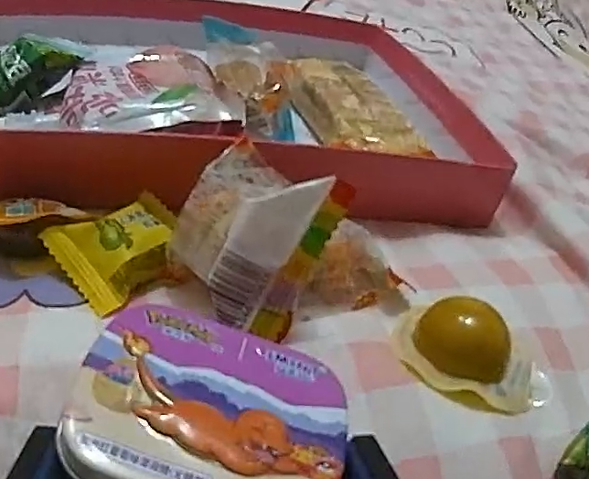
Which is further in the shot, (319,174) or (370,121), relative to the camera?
(370,121)

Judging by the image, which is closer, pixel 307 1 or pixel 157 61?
pixel 157 61

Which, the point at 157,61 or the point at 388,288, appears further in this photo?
the point at 157,61

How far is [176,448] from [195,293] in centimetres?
6.5

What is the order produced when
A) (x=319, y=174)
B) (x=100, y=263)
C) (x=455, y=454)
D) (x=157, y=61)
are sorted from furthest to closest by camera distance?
(x=157, y=61), (x=319, y=174), (x=100, y=263), (x=455, y=454)

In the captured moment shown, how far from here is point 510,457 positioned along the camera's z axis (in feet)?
0.43

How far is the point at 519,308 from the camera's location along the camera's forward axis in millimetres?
180

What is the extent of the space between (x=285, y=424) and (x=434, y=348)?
5.7 cm

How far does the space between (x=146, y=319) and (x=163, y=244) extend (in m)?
0.04

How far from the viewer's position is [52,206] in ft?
0.53

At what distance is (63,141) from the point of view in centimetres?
16.0

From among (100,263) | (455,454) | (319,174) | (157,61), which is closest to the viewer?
(455,454)

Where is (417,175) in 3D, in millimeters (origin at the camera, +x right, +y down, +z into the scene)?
(47, -24, 207)

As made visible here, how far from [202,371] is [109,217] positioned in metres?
0.07

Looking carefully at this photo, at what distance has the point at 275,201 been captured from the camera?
13.8 cm

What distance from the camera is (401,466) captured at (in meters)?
0.12

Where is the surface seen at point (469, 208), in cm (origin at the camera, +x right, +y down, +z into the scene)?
(7.4, -1.4, 22.7)

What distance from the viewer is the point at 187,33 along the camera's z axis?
31.6 cm

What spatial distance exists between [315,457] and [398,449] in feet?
0.10

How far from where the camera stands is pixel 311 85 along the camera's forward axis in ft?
0.86

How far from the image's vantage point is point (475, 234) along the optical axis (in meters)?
0.23

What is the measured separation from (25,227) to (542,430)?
0.16 m

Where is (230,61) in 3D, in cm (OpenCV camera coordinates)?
(-2.6, -7.9, 24.0)
